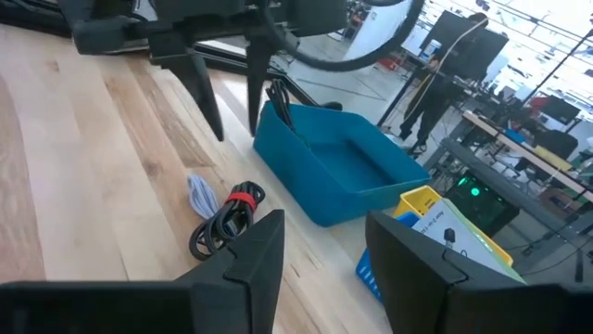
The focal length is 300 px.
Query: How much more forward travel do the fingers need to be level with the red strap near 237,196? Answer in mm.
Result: 155 millimeters forward.
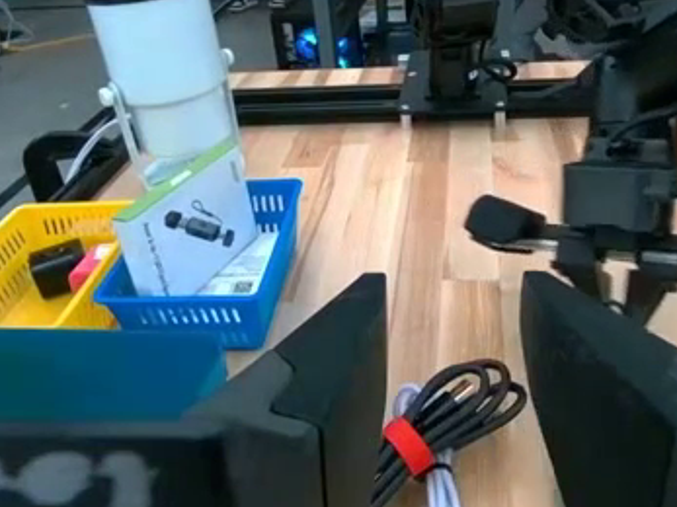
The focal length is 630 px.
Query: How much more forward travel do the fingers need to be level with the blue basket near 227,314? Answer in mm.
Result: 264 millimeters forward.
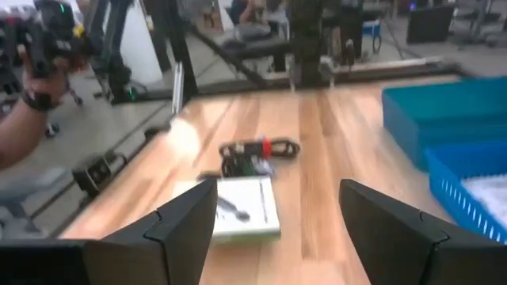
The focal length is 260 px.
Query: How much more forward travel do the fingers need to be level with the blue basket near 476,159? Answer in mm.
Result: 201 millimeters forward.
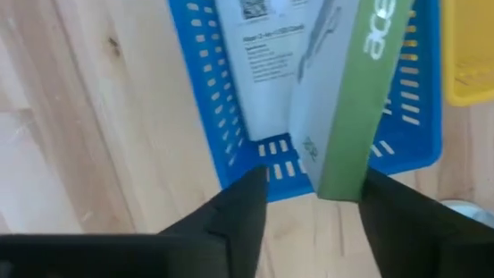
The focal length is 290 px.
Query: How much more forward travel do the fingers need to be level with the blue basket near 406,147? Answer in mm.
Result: 45 millimeters forward.
